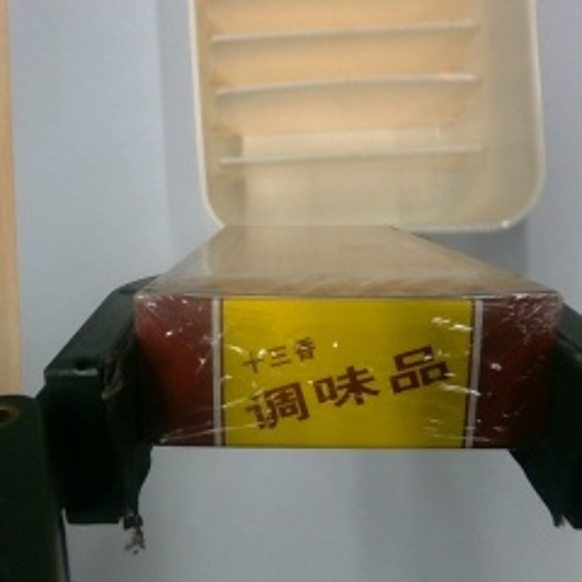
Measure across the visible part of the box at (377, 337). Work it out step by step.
Actual size ~ 5.3 cm
Opposite edges: (137, 337), (554, 337)
Apparent size = 554 - 137 = 417 px
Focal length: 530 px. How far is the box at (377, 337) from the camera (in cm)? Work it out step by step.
Depth = focal length * actual size / apparent size = 530 * 5.3 / 417 = 6.7 cm
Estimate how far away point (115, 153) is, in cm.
30.4
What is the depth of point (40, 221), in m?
0.30
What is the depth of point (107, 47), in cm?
30.2
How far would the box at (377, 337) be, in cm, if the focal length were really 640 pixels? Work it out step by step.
Depth = focal length * actual size / apparent size = 640 * 5.3 / 417 = 8.1 cm
